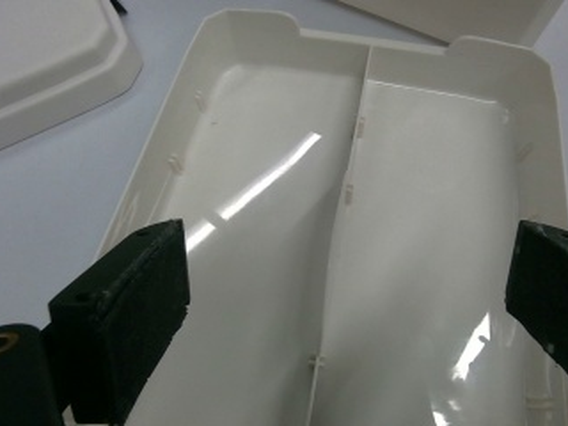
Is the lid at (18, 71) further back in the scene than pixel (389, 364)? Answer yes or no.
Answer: Yes
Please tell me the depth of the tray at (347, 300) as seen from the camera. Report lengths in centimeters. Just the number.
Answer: 15.7
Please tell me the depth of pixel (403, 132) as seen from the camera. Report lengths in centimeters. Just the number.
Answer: 19.0
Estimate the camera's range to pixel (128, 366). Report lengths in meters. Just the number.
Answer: 0.072
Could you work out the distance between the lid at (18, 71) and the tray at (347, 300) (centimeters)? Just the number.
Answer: 18.3
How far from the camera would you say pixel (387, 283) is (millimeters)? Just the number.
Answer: 159
